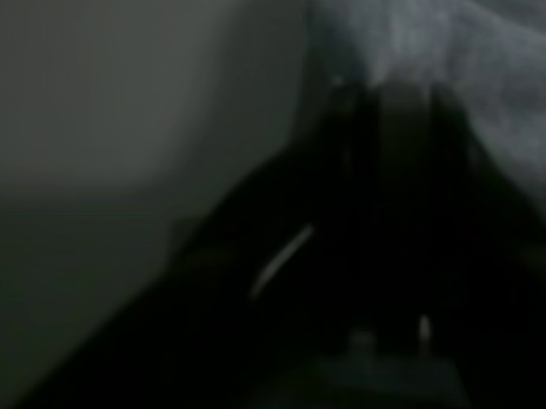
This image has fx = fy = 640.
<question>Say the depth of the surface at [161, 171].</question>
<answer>16.4 centimetres</answer>
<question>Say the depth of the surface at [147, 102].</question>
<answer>16.8 centimetres</answer>
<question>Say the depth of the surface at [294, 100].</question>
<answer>16.5 centimetres</answer>
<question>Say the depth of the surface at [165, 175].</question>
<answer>16.4 centimetres</answer>
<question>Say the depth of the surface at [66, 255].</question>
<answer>16.1 centimetres</answer>
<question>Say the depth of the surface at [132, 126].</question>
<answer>16.7 centimetres</answer>
